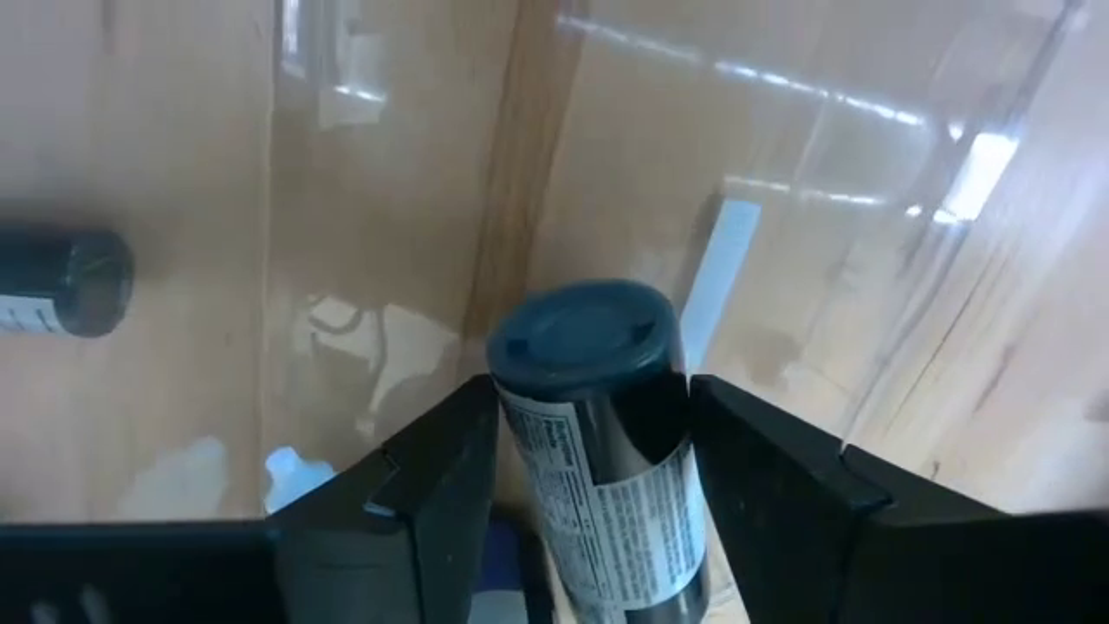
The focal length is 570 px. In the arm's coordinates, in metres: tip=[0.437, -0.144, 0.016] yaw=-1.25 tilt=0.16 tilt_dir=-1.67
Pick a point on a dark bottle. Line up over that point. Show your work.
Dark bottle: pixel (581, 338)
Going straight down, the gripper lands at: (607, 408)
Gap right in the picture ≈ -0.006 m
Gap up in the picture ≈ 0.018 m
Picture right, in the arm's axes = (cos(yaw), sin(yaw)) = (cos(-1.25), sin(-1.25)) = (0.315, -0.949)
Picture up, in the arm's axes = (-sin(yaw), cos(yaw)) = (0.949, 0.315)
Move = gap right × picture right + gap up × picture up = -0.006 × (0.315, -0.949) + 0.018 × (0.949, 0.315) = (0.015, 0.011) m
Goal = tip + move = (0.437, -0.144) + (0.015, 0.011) = (0.452, -0.133) m
Length of the move = √(0.015² + 0.011²) = 0.019 m
Lined up before the move (within 0.02 m)? 0.019 < 0.02, so yes
